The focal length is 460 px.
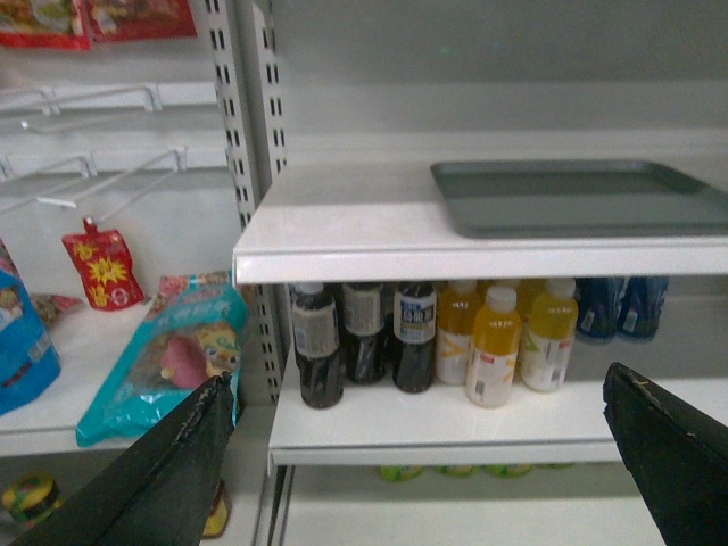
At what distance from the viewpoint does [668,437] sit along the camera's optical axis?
8.1 centimetres

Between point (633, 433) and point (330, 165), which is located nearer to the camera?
point (633, 433)

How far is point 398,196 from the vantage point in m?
0.633

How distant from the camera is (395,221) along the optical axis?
0.556 metres

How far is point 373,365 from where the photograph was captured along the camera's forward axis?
2.366 feet

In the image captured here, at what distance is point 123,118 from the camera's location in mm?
737

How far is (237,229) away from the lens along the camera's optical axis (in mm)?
850

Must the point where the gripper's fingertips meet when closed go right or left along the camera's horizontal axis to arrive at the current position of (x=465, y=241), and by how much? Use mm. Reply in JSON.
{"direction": "right", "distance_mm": 91}

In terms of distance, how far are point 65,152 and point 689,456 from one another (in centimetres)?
90.9

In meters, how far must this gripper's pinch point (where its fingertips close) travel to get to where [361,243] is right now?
0.407

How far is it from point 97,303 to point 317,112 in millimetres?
530

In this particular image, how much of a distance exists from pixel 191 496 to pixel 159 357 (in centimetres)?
63.6

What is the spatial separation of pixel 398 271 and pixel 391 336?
23.8cm

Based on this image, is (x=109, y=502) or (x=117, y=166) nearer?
(x=109, y=502)

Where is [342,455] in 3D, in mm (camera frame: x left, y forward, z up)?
(41, 636, -244)

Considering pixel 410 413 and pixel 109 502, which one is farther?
pixel 410 413

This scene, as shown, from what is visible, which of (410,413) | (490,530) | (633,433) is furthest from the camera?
(490,530)

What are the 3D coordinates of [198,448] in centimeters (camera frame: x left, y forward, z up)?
(3.2, 8.3, -3.1)

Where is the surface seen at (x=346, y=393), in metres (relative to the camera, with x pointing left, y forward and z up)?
(0.041, 0.726, -0.178)

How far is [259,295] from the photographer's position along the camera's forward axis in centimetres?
85.2

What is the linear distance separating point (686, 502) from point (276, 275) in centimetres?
42.7

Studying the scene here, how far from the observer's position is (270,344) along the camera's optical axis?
37.81 inches

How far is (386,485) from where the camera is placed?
87.4cm

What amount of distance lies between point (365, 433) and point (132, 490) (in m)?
0.619

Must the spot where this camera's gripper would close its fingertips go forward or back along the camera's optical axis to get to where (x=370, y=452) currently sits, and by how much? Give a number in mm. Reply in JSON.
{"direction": "forward", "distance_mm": 536}

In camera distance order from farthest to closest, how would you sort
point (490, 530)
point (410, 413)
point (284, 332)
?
point (284, 332)
point (490, 530)
point (410, 413)

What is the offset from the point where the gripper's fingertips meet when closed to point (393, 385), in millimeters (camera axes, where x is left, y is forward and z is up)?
(-24, 636, -145)
